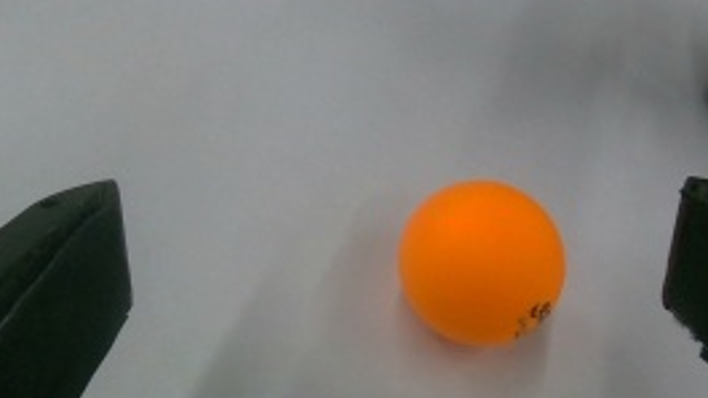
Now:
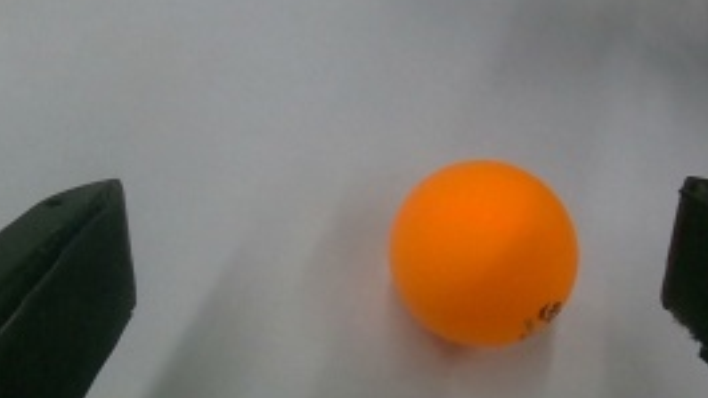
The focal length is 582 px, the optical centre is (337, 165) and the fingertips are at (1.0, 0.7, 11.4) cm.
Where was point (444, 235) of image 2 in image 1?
[446, 243]
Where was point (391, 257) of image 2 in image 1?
[400, 267]
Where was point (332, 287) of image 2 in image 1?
[347, 297]
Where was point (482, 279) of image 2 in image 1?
[480, 280]
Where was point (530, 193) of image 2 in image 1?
[524, 207]
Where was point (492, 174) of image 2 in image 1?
[490, 191]
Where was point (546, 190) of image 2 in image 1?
[539, 207]
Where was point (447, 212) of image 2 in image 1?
[449, 223]
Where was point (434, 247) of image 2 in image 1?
[437, 254]
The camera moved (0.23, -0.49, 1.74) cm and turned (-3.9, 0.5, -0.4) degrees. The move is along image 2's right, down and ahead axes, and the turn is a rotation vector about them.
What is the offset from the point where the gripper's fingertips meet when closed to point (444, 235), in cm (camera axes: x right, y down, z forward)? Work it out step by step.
In image 1: (446, 243)
Lens distortion: small
Without the rotation = (446, 243) rotated by (3.9, -0.5, 0.4) degrees = (440, 204)
Parallax in y = 204 - 235 = -31 px
Pixels from centre = 204 - 165 = 39 px
Depth = (focal length · move down - pixels from centre · move ahead) / parallax = (582 · (-0.49) - 39 · 1.74) / (-31) = (-285.18 - 67.86) / (-31) = -353.04 / (-31) = 11.4 cm
Right of the camera = (x - centre x) · depth / focal length = (444 - 337) · 11.4 / 582 = 2.1 cm
Down from the camera = (y - centre y) · depth / focal length = (235 - 165) · 11.4 / 582 = 1.4 cm
Offset = (right, down, depth) - fingertips = (2.1, 1.4, 11.4) - (1.0, 0.7, 11.4) = (1.1, 0.7, 0.0) cm
Between the fingers? yes
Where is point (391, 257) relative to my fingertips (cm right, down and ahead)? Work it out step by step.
In image 1: (400, 267)
Lens distortion: small
Without the rotation = (400, 267) rotated by (3.9, -0.5, 0.4) degrees = (394, 227)
Parallax in y = 227 - 257 = -30 px
Pixels from centre = 227 - 165 = 62 px
Depth = (focal length · move down - pixels from centre · move ahead) / parallax = (582 · (-0.49) - 62 · 1.74) / (-30) = (-285.18 - 107.88) / (-30) = -393.06 / (-30) = 13.1 cm
Right of the camera = (x - centre x) · depth / focal length = (391 - 337) · 13.1 / 582 = 1.2 cm
Down from the camera = (y - centre y) · depth / focal length = (257 - 165) · 13.1 / 582 = 2.1 cm
Offset = (right, down, depth) - fingertips = (1.2, 2.1, 13.1) - (1.0, 0.7, 11.4) = (0.2, 1.4, 1.7) cm
Between the fingers? maybe
